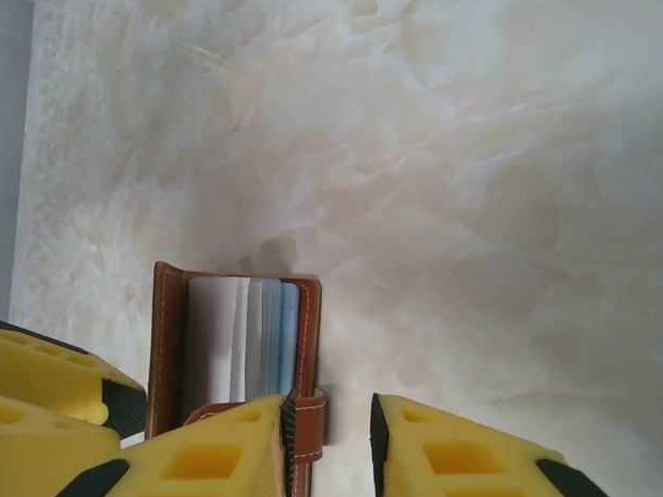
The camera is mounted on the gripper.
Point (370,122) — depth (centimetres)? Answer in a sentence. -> The distance between the lens and point (370,122) is 15.2 centimetres.
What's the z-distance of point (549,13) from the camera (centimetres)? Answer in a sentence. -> Point (549,13) sits 11.3 centimetres from the camera.
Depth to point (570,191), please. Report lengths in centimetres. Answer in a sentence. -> In this image, the depth of point (570,191) is roughly 10.6 centimetres.
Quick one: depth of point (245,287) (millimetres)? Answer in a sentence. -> The z-distance from the camera to point (245,287) is 152 millimetres.
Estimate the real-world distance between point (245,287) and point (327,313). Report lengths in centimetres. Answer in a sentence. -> The straight-line distance between point (245,287) and point (327,313) is 3.2 centimetres.
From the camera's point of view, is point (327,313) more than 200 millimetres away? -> No.
